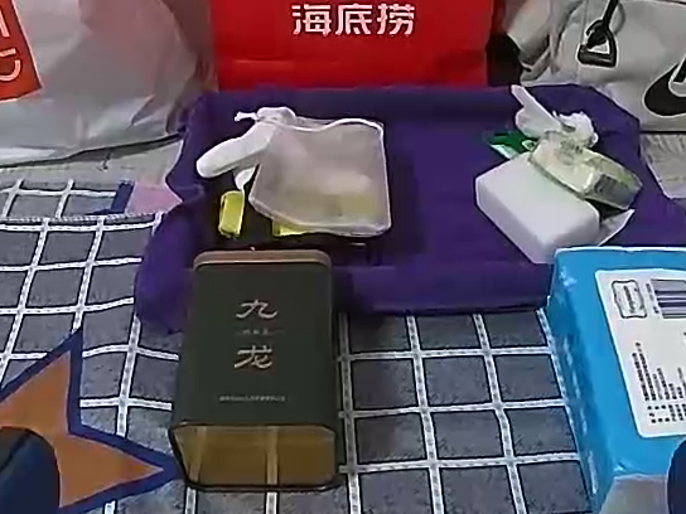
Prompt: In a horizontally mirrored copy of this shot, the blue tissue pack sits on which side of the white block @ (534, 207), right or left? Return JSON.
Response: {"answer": "left"}

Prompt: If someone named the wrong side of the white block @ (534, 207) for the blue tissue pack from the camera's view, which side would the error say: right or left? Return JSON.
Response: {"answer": "left"}

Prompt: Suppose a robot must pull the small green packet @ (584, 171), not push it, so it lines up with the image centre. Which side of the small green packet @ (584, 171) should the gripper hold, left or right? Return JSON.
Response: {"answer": "left"}

